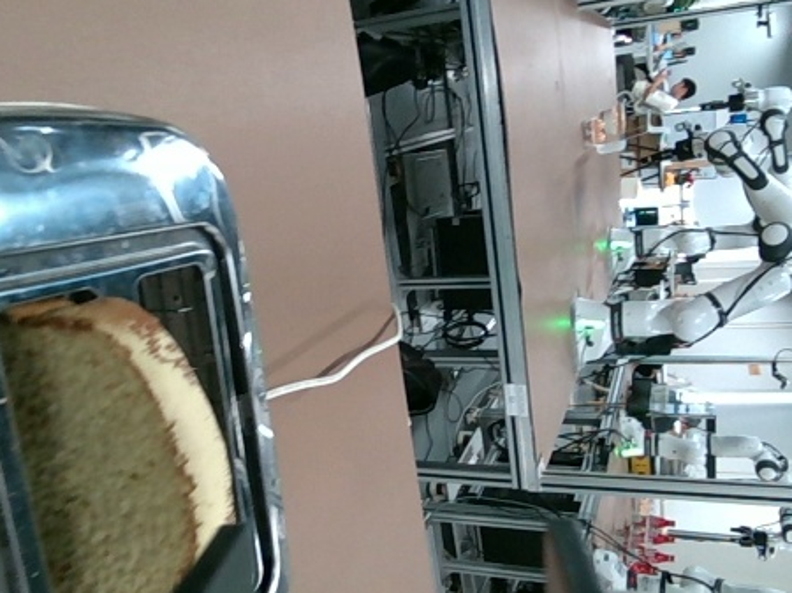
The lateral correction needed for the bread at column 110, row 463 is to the left.
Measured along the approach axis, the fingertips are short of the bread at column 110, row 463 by 1.4 in.
